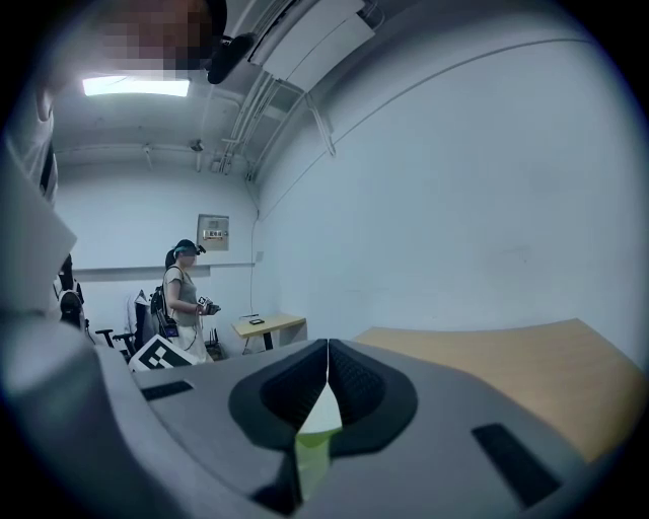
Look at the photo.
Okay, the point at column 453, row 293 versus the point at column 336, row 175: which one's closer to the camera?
the point at column 453, row 293
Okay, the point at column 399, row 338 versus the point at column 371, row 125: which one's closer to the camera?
the point at column 399, row 338
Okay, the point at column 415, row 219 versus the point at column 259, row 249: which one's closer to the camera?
the point at column 415, row 219
